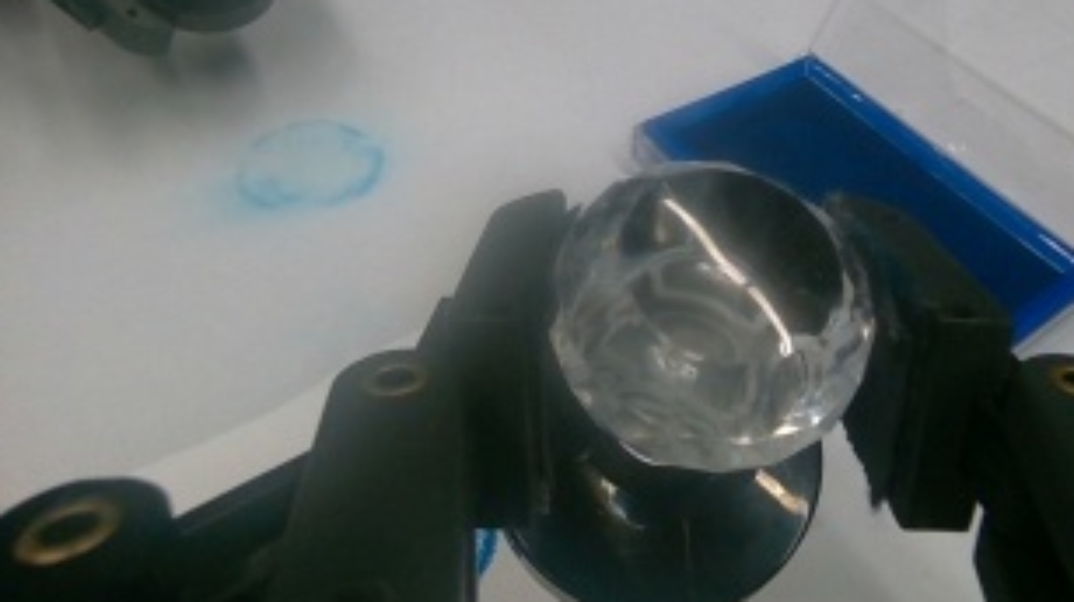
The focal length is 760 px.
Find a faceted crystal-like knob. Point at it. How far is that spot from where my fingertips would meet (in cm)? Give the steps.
Where the fingertips would meet: at (691, 278), depth ≈ 11.2 cm
Faceted crystal-like knob: at (711, 330), depth ≈ 7.9 cm
Ahead = object depth - fingertip depth = 7.9 - 11.2 = -3.3 cm
Right of the fingertips ≈ 0.0 cm
Down from the fingertips ≈ 0.4 cm
Straight-line distance = √(ahead² + right² + down²) = √((-3.3)² + 0.0² + 0.4²) = 3.3 cm
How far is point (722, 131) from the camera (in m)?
0.270
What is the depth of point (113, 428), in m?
0.197
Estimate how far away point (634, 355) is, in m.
0.079
